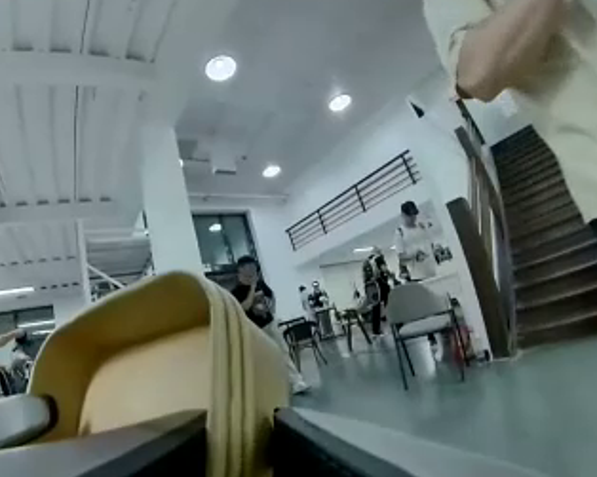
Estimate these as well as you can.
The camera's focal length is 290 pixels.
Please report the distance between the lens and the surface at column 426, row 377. around 2.16 m
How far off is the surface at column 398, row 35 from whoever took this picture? around 5.13 m
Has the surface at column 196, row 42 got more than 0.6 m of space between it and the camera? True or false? true
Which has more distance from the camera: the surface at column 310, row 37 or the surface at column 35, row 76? the surface at column 310, row 37
